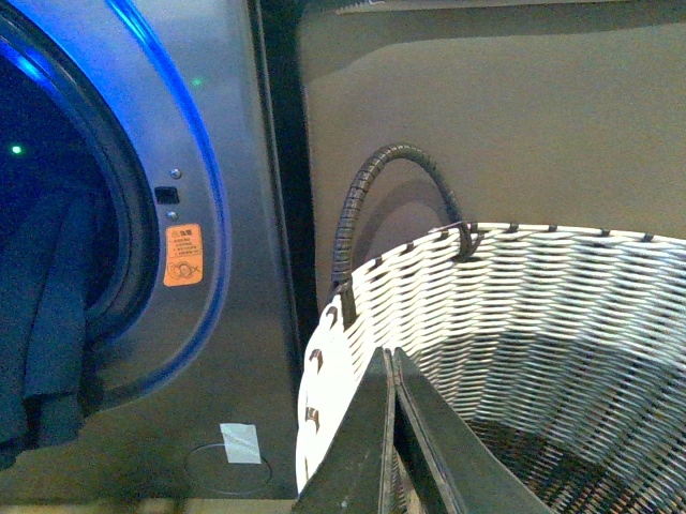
* **point (377, 134) depth:** 337 mm
* **point (470, 42) camera depth:** 301 mm
* **point (371, 471) depth:** 63 mm
* **point (101, 132) or point (127, 307) farther away:** Point (127, 307)
* **point (242, 244) depth (from camera):** 364 mm
* **depth reading for point (28, 30):** 291 mm
* **range point (28, 30) to point (127, 307):** 237 mm
